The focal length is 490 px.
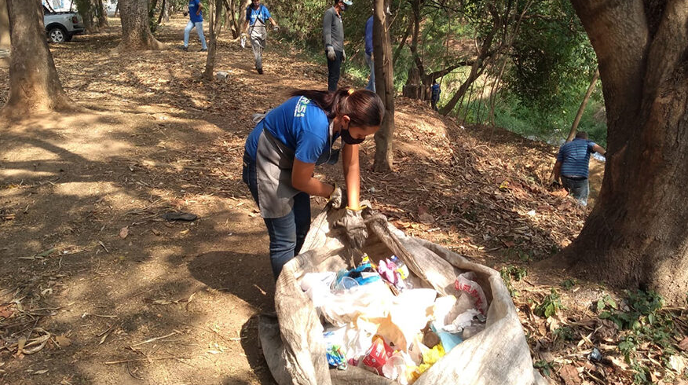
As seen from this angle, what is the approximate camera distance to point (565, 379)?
266 centimetres

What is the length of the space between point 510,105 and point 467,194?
333 inches

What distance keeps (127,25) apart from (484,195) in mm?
10806

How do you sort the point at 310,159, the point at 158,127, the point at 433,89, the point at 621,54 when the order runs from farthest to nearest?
1. the point at 433,89
2. the point at 158,127
3. the point at 621,54
4. the point at 310,159

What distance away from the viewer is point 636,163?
9.70ft

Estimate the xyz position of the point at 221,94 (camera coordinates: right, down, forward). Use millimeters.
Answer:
(-2104, -1678, 8441)

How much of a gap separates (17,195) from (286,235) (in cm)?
320

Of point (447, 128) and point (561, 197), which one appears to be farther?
point (447, 128)

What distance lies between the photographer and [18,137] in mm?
5846

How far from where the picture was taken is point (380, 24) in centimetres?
447

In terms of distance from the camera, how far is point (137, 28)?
12.5 m

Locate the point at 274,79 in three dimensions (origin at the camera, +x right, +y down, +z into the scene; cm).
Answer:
(-139, -227, 986)

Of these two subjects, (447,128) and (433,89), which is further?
(433,89)

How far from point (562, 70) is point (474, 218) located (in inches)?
302

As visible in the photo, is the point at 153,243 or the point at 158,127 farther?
the point at 158,127

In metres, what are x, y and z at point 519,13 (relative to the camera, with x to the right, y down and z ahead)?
(3.47, -3.53, 9.49)

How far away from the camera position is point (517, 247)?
392 cm

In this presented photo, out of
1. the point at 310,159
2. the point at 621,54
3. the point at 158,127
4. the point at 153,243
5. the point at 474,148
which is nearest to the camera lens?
the point at 310,159

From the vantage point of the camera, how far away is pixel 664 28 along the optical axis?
113 inches

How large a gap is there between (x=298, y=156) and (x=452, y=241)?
2074 mm

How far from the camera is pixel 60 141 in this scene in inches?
228

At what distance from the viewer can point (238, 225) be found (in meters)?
4.27

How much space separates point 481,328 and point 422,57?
10046 mm
